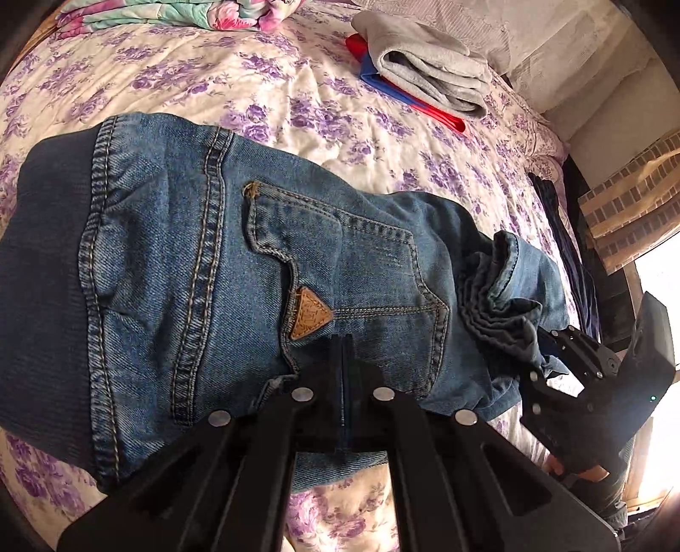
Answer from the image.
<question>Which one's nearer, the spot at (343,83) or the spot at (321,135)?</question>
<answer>the spot at (321,135)</answer>
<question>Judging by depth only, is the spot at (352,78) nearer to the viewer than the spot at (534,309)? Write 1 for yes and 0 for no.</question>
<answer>0</answer>
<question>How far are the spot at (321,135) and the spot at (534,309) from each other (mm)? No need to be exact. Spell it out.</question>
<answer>two hundred twenty millimetres</answer>
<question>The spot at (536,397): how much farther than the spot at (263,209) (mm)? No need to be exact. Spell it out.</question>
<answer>twenty-one millimetres</answer>
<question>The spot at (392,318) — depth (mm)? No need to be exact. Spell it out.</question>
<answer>one hundred thirty-six millimetres</answer>
